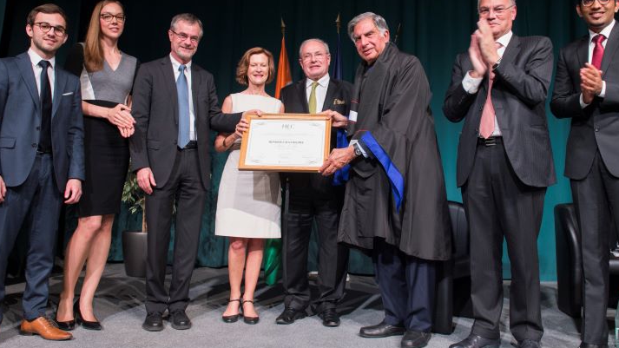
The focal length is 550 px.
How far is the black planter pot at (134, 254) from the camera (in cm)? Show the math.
Edges: (135, 231), (135, 277)
True size ≈ 39.4 cm
Apparent size = 277 - 231 = 46 px
Depth = focal length × true size / apparent size = 550 × 39.4 / 46 = 471.1 cm
